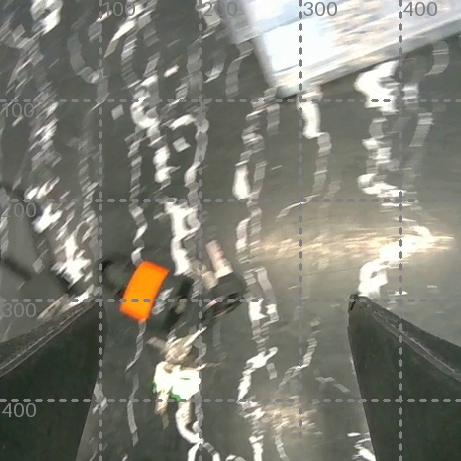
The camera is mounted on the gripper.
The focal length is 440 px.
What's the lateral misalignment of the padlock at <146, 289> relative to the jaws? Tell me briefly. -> It comes to 6cm left.
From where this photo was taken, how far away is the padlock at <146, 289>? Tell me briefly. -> Its depth is about 34cm.
